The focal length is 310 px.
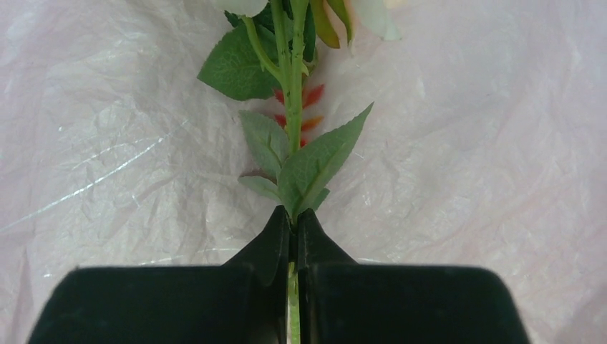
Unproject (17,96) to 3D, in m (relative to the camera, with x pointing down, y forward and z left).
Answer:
(-0.033, 0.127, 0.117)

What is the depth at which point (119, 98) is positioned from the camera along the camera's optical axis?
0.130 metres

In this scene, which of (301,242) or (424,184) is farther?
(424,184)

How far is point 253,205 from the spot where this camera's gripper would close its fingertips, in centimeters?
2.1

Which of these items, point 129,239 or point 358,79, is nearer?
point 358,79

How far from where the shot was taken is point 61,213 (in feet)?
0.483

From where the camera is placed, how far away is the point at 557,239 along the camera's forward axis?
0.174m

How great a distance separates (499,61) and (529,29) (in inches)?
0.66

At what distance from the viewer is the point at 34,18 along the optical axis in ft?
0.387

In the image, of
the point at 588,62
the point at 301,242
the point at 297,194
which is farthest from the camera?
the point at 588,62

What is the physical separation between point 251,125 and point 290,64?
2.9 cm

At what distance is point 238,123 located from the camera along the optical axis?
13.9 centimetres

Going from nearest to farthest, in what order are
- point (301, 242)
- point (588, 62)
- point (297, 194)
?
point (301, 242) < point (297, 194) < point (588, 62)

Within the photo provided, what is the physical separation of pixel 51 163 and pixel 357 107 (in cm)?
14.1

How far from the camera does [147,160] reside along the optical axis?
0.464 feet

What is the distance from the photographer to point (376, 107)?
140 millimetres

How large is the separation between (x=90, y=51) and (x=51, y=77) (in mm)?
21

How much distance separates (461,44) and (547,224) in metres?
0.114

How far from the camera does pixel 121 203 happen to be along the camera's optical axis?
5.82 inches

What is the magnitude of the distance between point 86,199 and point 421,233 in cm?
16.9

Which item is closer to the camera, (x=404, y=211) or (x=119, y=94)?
(x=119, y=94)

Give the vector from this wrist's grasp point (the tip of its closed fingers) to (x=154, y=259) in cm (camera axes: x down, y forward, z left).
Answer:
(2.6, 1.1, 7.3)

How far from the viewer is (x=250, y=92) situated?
130mm

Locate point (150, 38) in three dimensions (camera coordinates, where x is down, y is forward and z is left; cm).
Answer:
(-5.5, 12.3, 6.0)

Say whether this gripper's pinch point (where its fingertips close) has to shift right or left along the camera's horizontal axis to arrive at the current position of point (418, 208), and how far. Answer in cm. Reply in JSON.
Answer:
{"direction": "right", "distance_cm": 6.5}

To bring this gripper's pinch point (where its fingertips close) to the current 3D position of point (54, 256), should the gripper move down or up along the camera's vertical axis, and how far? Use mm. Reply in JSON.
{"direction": "down", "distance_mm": 23}

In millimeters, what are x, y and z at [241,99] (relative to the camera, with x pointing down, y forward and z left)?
(-32, 130, 25)
